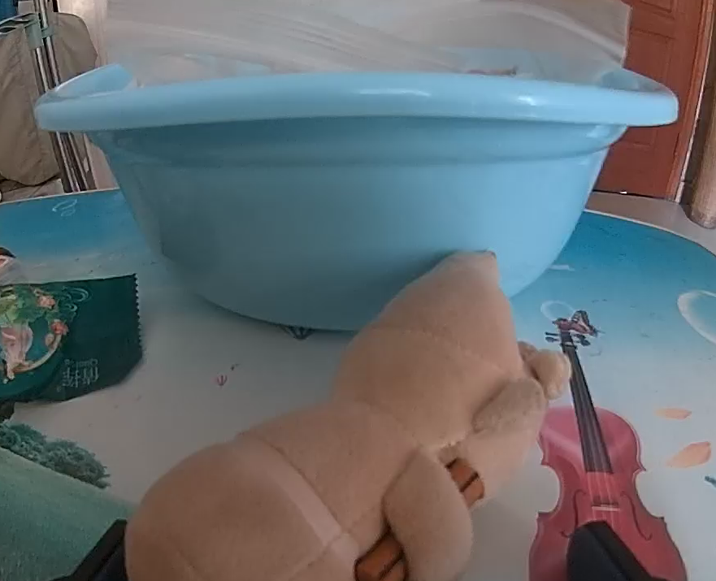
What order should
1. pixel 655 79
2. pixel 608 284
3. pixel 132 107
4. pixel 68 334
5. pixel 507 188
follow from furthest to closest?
1. pixel 655 79
2. pixel 608 284
3. pixel 68 334
4. pixel 507 188
5. pixel 132 107

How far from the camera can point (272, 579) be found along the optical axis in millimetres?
64

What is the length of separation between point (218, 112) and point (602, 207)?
179.2 cm

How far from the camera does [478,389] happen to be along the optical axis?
0.10 m

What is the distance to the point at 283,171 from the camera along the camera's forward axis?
0.12m

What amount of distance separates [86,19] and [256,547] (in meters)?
1.02

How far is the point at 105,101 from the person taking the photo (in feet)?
0.33

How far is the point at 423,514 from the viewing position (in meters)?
0.08

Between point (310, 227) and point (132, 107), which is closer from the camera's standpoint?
point (132, 107)

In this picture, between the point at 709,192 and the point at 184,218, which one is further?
the point at 709,192

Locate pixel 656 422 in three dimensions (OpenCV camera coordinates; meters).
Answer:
(0.099, 0.040, 0.139)

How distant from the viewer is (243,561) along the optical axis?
0.210 feet

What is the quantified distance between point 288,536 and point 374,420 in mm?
28

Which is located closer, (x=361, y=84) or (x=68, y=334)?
(x=361, y=84)

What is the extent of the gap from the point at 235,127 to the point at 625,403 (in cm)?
14.4

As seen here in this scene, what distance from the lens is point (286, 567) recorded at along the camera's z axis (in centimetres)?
6.5

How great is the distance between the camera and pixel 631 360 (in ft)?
0.54

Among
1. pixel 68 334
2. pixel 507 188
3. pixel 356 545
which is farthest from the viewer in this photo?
pixel 68 334

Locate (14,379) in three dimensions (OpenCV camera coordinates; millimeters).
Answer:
(-119, 25, 141)

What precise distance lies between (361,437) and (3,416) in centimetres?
14.3

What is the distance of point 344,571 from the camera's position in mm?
70

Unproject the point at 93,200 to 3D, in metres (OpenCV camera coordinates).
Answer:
(-0.188, -0.072, 0.320)

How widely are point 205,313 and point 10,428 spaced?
8.8 centimetres
